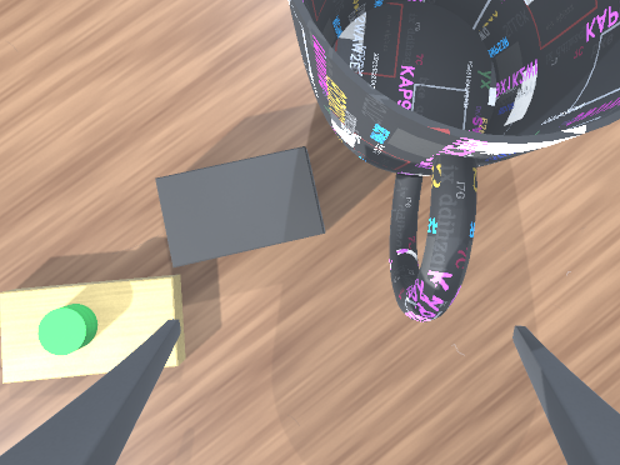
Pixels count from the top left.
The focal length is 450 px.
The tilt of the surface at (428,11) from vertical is 90 degrees.
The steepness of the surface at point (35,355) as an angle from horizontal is 0 degrees.
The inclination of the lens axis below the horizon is 86 degrees.
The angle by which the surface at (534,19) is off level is 87 degrees.
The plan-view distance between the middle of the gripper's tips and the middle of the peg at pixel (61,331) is 11 cm.
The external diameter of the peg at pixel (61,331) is 2 cm.
